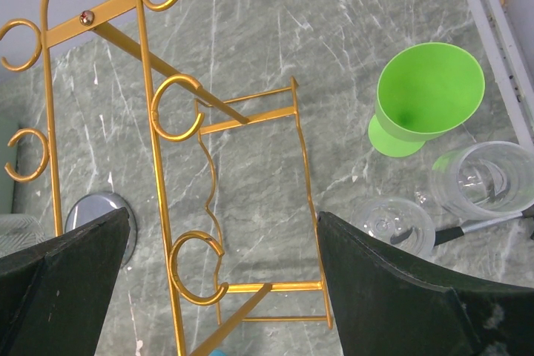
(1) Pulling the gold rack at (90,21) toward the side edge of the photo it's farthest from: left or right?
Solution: right
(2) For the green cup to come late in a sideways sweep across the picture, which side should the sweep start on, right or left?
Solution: left
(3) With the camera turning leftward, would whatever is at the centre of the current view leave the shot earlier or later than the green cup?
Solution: later
